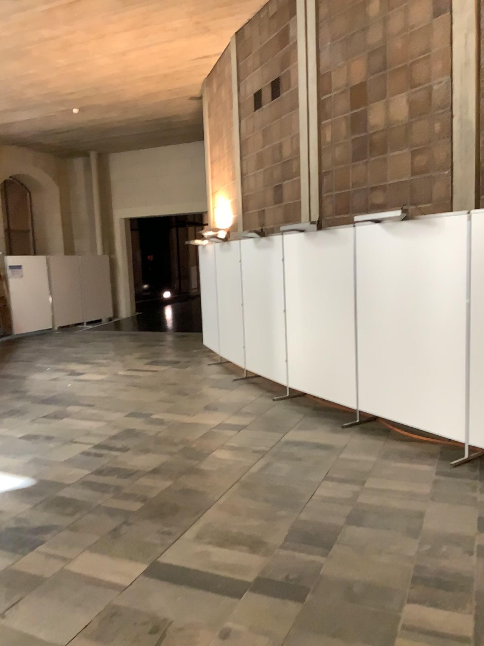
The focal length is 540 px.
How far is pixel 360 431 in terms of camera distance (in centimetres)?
499

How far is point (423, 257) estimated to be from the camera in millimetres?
4477

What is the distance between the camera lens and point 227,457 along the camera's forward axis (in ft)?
14.7

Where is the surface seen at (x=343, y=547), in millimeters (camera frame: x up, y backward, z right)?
(-1319, -3061, 581)

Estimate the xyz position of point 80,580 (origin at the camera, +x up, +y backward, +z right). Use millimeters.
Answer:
(-1406, -2857, -852)

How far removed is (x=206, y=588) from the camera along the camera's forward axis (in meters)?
2.76

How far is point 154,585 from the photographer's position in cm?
280

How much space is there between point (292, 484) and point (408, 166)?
2998 mm

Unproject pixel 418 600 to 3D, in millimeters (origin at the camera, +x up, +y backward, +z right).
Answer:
(-1363, -2574, 851)

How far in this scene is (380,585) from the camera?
2.70m

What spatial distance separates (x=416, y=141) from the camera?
4.82 meters

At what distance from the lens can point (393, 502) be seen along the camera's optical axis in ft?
11.7

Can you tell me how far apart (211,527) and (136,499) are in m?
0.69

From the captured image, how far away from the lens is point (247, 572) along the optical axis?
9.42ft

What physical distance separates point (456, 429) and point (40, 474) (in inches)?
131

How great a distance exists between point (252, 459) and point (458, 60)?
3.61 meters

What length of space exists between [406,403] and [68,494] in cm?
293
